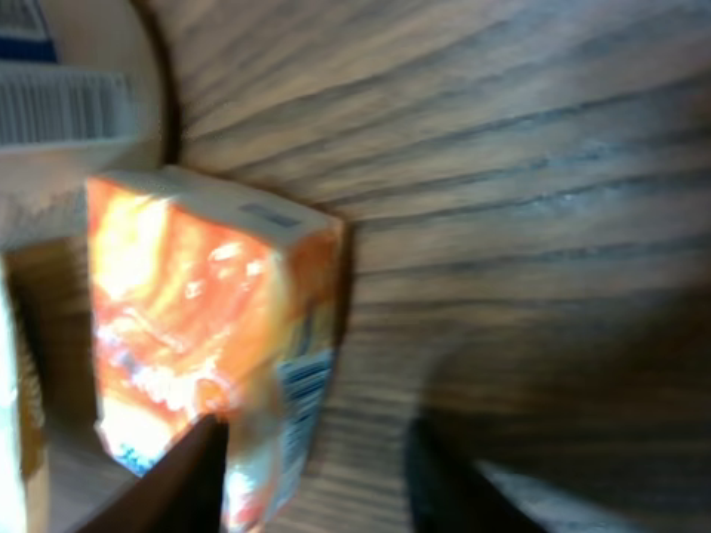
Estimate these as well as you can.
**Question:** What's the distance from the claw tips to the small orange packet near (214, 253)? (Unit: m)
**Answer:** about 0.04 m

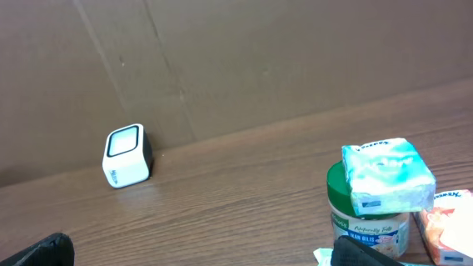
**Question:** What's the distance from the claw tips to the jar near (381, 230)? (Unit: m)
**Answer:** about 0.19 m

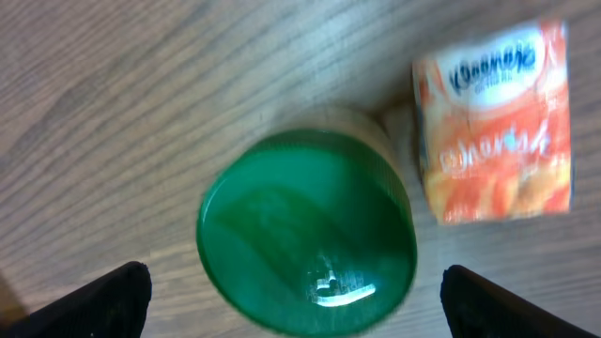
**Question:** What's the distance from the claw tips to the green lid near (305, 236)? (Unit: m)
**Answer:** about 0.02 m

